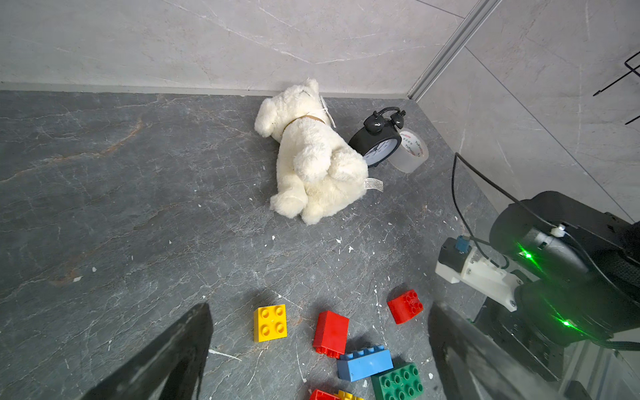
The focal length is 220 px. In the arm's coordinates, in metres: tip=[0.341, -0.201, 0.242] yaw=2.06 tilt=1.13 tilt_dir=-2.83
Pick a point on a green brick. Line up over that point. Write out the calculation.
Green brick: pixel (396, 384)
Spot straight below the gripper: (251, 349)
Gap right in the picture ≈ 0.186 m
Gap up in the picture ≈ -0.033 m
Picture right, in the arm's axes = (cos(yaw), sin(yaw)) = (cos(2.06), sin(2.06)) = (-0.470, 0.883)
Picture up, in the arm's axes = (-sin(yaw), cos(yaw)) = (-0.883, -0.470)
Move = gap right × picture right + gap up × picture up = 0.186 × (-0.470, 0.883) + (-0.033) × (-0.883, -0.470) = (-0.058, 0.180) m
Target = tip + move = (0.341, -0.201) + (-0.058, 0.180) = (0.283, -0.021) m
Length of the move = √((-0.058)² + 0.180²) = 0.189 m
Lined up before moving (within 0.02 m)? 0.189 ≥ 0.02, so no
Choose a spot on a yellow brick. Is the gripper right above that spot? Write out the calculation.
Yellow brick: pixel (270, 317)
Spot straight below the gripper: (251, 349)
Gap right in the picture ≈ 0.011 m
Gap up in the picture ≈ 0.026 m
Picture right, in the arm's axes = (cos(yaw), sin(yaw)) = (cos(2.06), sin(2.06)) = (-0.470, 0.883)
Picture up, in the arm's axes = (-sin(yaw), cos(yaw)) = (-0.883, -0.470)
Move = gap right × picture right + gap up × picture up = 0.011 × (-0.470, 0.883) + 0.026 × (-0.883, -0.470) = (-0.028, -0.003) m
Target = tip + move = (0.341, -0.201) + (-0.028, -0.003) = (0.313, -0.204) m
Length of the move = √((-0.028)² + (-0.003)²) = 0.028 m
Lined up (within 0.02 m)? 0.028 ≥ 0.02, so no
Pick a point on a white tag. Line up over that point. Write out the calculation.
White tag: pixel (372, 184)
Spot straight below the gripper: (251, 349)
Gap right in the picture ≈ 0.142 m
Gap up in the picture ≈ 0.204 m
Picture right, in the arm's axes = (cos(yaw), sin(yaw)) = (cos(2.06), sin(2.06)) = (-0.470, 0.883)
Picture up, in the arm's axes = (-sin(yaw), cos(yaw)) = (-0.883, -0.470)
Move = gap right × picture right + gap up × picture up = 0.142 × (-0.470, 0.883) + 0.204 × (-0.883, -0.470) = (-0.247, 0.030) m
Target = tip + move = (0.341, -0.201) + (-0.247, 0.030) = (0.094, -0.171) m
Length of the move = √((-0.247)² + 0.030²) = 0.249 m
Lined up before moving (within 0.02 m)? 0.249 ≥ 0.02, so no
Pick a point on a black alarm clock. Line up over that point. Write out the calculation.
Black alarm clock: pixel (376, 140)
Spot straight below the gripper: (251, 349)
Gap right in the picture ≈ 0.163 m
Gap up in the picture ≈ 0.300 m
Picture right, in the arm's axes = (cos(yaw), sin(yaw)) = (cos(2.06), sin(2.06)) = (-0.470, 0.883)
Picture up, in the arm's axes = (-sin(yaw), cos(yaw)) = (-0.883, -0.470)
Move = gap right × picture right + gap up × picture up = 0.163 × (-0.470, 0.883) + 0.300 × (-0.883, -0.470) = (-0.342, 0.003) m
Target = tip + move = (0.341, -0.201) + (-0.342, 0.003) = (-0.001, -0.198) m
Length of the move = √((-0.342)² + 0.003²) = 0.342 m
Lined up before moving (within 0.02 m)? 0.342 ≥ 0.02, so no
